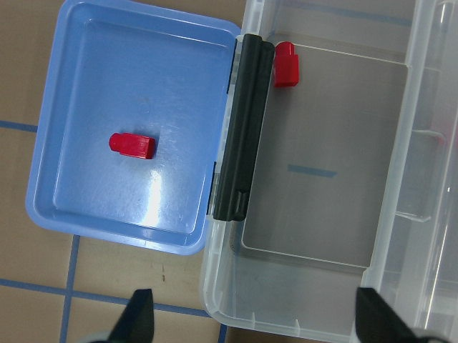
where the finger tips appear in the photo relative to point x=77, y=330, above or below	above
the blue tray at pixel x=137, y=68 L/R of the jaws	left
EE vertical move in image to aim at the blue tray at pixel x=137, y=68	up
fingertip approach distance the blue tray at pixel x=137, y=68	13.6 inches
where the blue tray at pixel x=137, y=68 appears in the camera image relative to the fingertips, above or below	above
